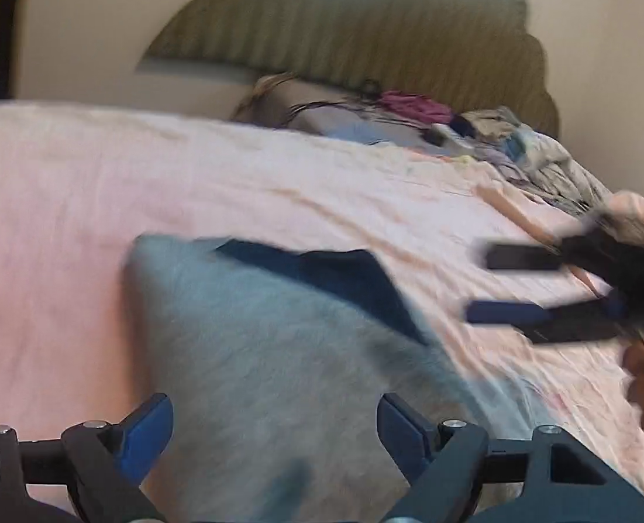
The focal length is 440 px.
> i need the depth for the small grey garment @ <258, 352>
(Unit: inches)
Approximately 8.2 in.
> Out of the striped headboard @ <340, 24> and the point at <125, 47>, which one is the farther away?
The striped headboard @ <340, 24>.
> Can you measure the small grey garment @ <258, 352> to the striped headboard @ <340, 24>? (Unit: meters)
Approximately 1.347 m.
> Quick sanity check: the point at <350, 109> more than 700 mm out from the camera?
Yep.
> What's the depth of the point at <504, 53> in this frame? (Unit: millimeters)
Approximately 1539 mm.
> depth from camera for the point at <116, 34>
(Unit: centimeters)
Approximately 105.4 cm.
